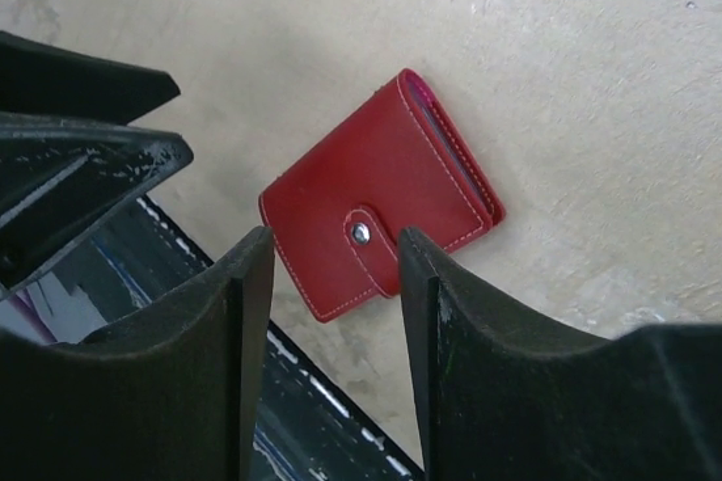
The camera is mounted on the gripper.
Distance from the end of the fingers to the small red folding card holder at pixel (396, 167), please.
~70mm.
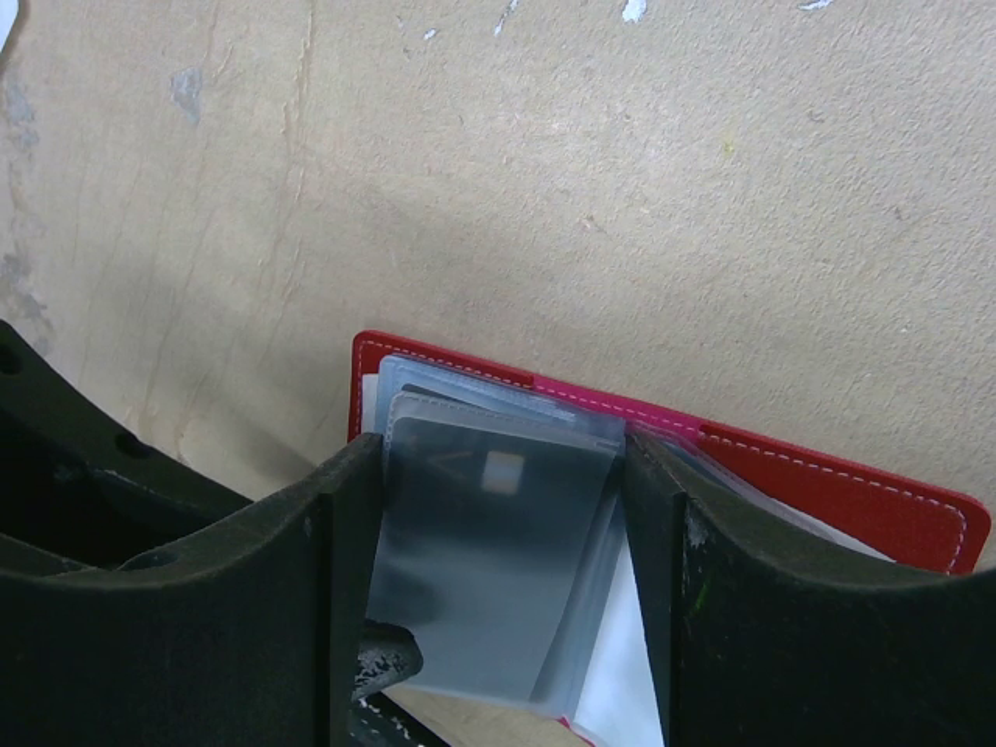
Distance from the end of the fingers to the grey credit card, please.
~16mm.
